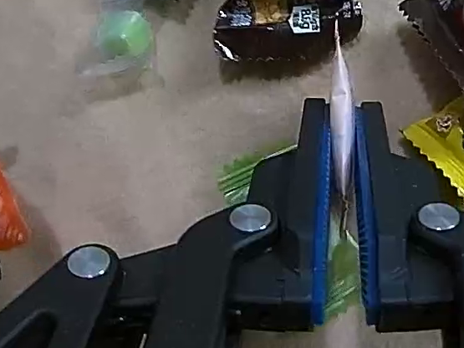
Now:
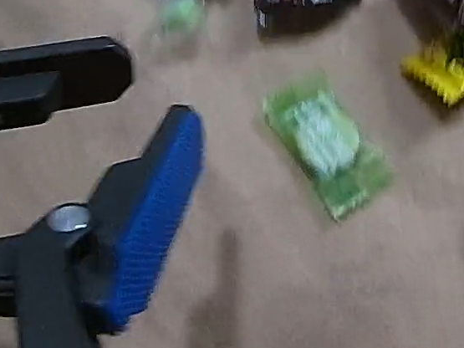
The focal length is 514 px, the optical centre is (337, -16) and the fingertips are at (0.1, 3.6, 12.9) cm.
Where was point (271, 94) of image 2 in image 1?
[228, 156]
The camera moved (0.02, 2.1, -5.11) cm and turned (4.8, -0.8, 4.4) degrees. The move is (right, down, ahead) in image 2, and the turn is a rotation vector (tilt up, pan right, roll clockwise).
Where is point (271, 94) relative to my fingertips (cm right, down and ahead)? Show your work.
Same point in image 1: (228, 156)
Lens distortion: significant, but it mostly cancels in the depth
Corrected for the turn = (228, 156) rotated by (-4.8, 0.8, -4.4) degrees = (248, 213)
Parallax in y = 213 - 94 = 119 px
Pixels from centre = 213 - (-16) = 229 px
Depth = (focal length * move down - pixels from centre * move ahead) / parallax = (514 * 2.1 - 229 * (-5.11)) / 119 = (1079.4 - (-1170.19)) / 119 = 2249.59 / 119 = 18.9 cm
Right of the camera = (x - centre x) * depth / focal length = (271 - 337) * 18.9 / 514 = -2.4 cm
Down from the camera = (y - centre y) * depth / focal length = (94 - (-16)) * 18.9 / 514 = 4.0 cm
From the fingertips = (right, down, depth) - fingertips = (-2.4, 4.0, 18.9) - (0.1, 3.6, 12.9) = (-2.5, 0.4, 6.0) cm
Would the fingertips close on that exact spot? no
